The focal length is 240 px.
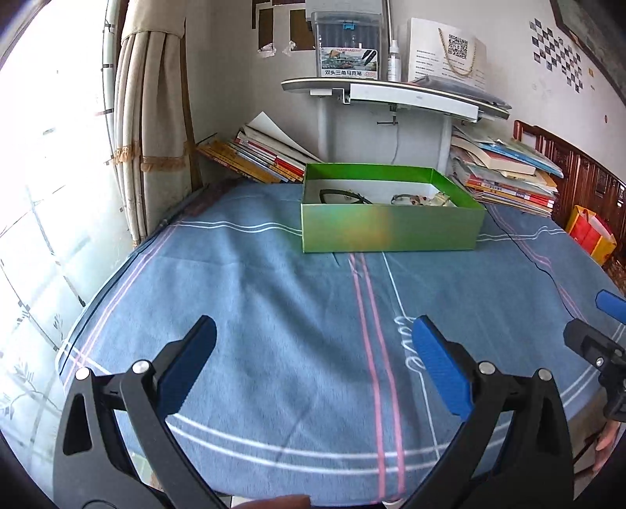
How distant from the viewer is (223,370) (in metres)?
0.187

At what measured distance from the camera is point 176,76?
1.015 feet

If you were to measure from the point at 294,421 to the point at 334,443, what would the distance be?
36 millimetres

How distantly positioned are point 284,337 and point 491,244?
375 millimetres

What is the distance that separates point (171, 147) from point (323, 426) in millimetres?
482

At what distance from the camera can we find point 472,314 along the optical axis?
226 millimetres

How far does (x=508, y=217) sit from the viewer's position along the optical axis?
42.0 centimetres

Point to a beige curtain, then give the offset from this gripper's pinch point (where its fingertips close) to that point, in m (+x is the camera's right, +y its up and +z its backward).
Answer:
(152,97), offset (-0.269, 0.288, -0.146)

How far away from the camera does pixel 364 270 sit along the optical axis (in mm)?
302

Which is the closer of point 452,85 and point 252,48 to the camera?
point 452,85

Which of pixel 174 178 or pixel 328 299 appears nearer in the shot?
pixel 328 299

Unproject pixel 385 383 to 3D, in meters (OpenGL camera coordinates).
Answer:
(0.062, -0.115, -0.175)

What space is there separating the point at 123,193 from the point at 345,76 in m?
0.498

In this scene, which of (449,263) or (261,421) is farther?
(449,263)

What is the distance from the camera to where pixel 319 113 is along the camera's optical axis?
539 millimetres

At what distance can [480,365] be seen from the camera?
6.4cm

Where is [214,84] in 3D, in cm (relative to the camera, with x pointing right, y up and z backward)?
(-27.9, 46.5, -52.7)

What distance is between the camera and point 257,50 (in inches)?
19.25
